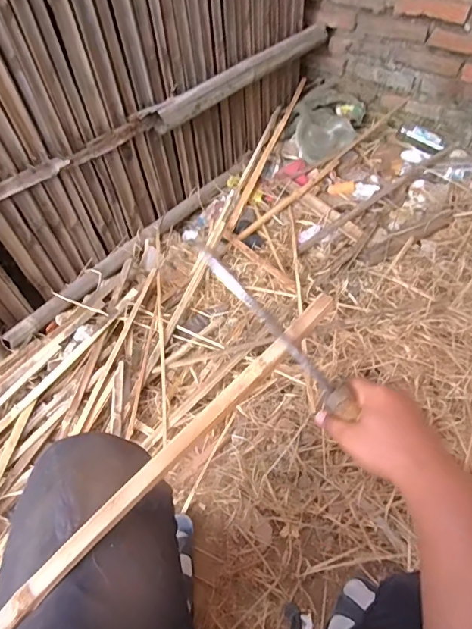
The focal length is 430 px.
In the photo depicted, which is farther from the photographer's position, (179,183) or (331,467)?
(179,183)

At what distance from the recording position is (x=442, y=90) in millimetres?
1410

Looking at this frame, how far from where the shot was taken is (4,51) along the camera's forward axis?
820 millimetres

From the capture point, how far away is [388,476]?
0.386 metres

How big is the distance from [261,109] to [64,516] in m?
1.386

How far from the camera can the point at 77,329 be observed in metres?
1.036

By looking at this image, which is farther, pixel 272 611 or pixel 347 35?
pixel 347 35

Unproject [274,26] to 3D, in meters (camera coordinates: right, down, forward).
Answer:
(0.111, -0.861, 1.365)

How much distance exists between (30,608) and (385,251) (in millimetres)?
1070

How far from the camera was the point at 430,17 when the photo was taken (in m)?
1.328

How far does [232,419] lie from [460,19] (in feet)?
4.160

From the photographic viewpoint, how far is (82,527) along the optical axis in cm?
40.6

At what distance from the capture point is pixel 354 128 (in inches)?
59.55

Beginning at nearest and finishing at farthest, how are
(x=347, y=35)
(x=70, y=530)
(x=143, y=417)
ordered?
(x=70, y=530), (x=143, y=417), (x=347, y=35)

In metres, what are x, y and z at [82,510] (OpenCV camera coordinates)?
(-0.158, 0.203, 0.417)

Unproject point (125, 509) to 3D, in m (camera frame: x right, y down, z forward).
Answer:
(-0.112, 0.198, 0.411)

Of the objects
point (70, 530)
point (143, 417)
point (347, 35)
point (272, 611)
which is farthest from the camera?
point (347, 35)

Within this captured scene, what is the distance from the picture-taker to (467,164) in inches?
54.38

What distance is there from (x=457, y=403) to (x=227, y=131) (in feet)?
3.414

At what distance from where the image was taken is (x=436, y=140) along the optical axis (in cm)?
143.2

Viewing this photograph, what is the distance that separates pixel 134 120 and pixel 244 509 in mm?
932

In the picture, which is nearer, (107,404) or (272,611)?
(272,611)

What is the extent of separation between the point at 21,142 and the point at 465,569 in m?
1.015
